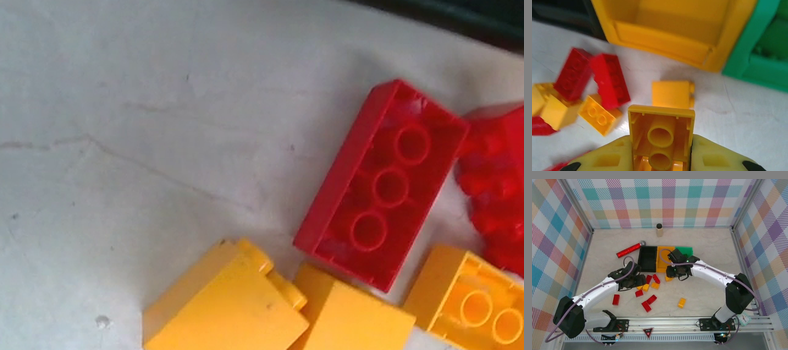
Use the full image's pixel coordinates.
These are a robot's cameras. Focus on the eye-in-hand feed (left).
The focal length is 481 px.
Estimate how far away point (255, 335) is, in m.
0.14
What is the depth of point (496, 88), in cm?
19.0
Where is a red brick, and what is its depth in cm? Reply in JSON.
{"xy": [380, 184], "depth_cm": 16.0}
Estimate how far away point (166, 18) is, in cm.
15.6
